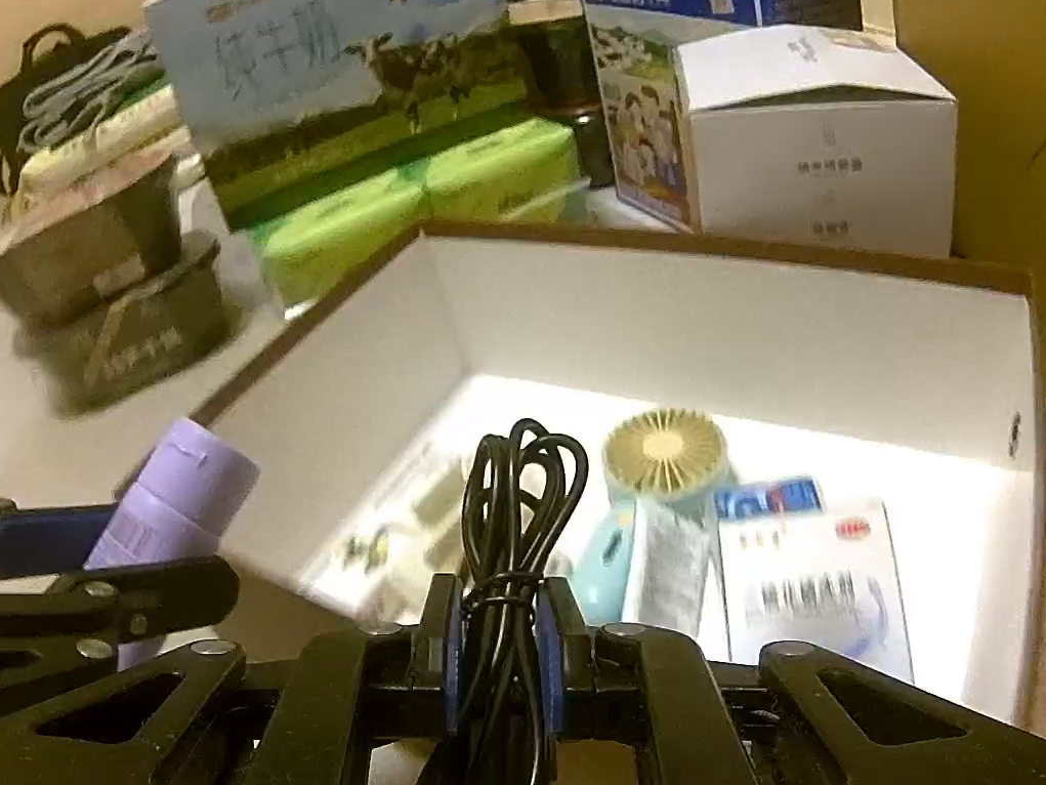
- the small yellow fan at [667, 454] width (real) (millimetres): 60
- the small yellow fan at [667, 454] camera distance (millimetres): 362
